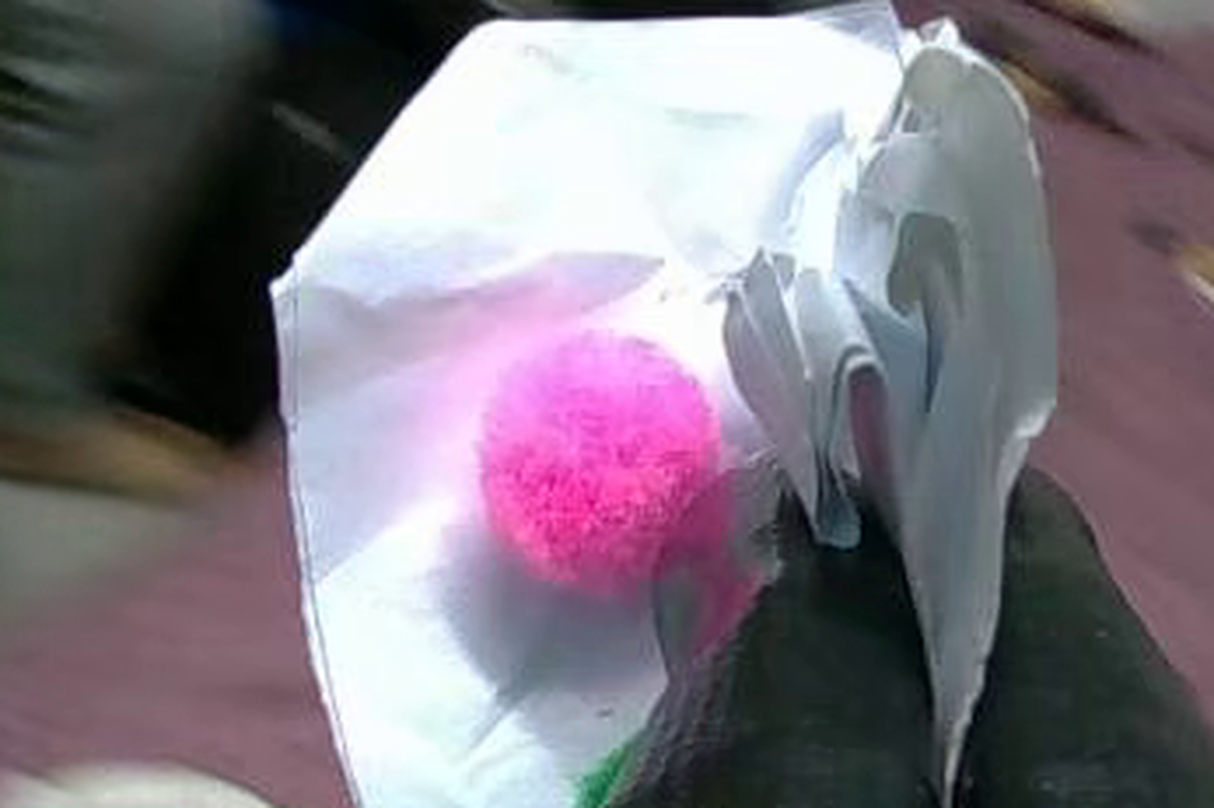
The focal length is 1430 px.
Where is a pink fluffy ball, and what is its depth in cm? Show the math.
Position in the image: (603, 435)
Opposite edges: (522, 557), (658, 350)
Span in the image = sqrt((658 - 522)^2 + (557 - 350)^2) = 248 px
True span: about 2.0 cm
Depth = focal length * true span / span in the image = 1430 * 2.0 / 248 = 11.5 cm
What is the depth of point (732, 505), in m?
0.108
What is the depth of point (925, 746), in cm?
6.5
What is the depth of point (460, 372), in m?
0.120
